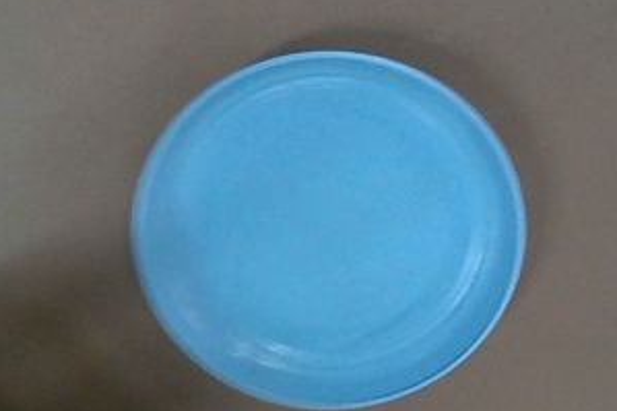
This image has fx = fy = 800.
In reality, the blue plate near (333, 222) is 20.1 cm wide.
The camera's distance to the blue plate near (333, 222) comes out to 42.3 cm.
